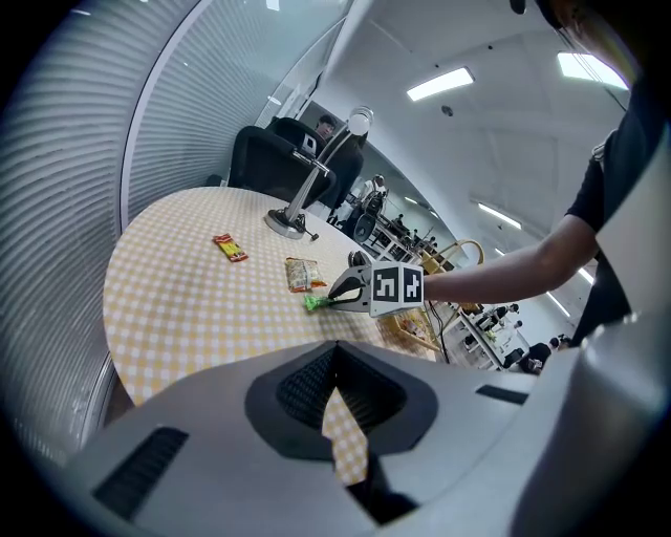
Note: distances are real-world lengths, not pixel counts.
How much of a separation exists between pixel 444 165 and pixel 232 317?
481.4 centimetres

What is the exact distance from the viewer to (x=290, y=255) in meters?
0.437

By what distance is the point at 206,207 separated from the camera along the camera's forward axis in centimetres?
36.2

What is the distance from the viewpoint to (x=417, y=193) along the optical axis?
3924 millimetres

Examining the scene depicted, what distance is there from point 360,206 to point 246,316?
2610 mm

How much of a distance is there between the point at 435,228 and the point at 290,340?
599.6 centimetres

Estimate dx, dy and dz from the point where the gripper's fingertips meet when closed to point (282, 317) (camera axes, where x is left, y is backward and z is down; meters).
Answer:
(0.101, -0.159, 0.038)

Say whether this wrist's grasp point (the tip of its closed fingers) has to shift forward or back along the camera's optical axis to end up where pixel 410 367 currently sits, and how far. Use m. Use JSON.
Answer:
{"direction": "back", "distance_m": 0.043}

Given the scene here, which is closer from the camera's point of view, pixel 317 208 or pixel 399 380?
pixel 399 380

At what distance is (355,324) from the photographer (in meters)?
0.369

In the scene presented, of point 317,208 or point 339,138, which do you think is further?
point 317,208

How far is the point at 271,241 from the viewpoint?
43.0 cm

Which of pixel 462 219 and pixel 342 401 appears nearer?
pixel 342 401

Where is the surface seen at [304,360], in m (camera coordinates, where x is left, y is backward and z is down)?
(0.016, -0.077, 0.051)

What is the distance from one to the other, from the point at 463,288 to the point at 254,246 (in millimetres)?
462

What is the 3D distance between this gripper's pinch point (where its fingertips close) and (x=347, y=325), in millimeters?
254

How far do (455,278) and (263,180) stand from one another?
813 millimetres

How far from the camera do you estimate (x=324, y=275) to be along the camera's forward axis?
0.461 m

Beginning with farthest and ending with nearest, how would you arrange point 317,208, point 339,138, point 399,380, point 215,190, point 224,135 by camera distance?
point 317,208
point 224,135
point 215,190
point 339,138
point 399,380

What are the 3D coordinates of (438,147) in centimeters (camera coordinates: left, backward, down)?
(-242.2, -277.3, -278.2)

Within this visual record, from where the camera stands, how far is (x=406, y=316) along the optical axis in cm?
44.4

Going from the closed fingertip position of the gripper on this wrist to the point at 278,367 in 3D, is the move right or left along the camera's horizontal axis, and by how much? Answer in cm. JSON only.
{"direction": "left", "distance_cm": 3.6}

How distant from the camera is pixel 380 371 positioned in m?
0.066

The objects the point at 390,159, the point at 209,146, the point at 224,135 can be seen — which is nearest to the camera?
the point at 209,146

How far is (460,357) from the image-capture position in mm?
2532

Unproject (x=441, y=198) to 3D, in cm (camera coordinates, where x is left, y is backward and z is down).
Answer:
(-299.2, -373.5, -189.7)

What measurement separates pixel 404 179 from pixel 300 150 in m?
4.210
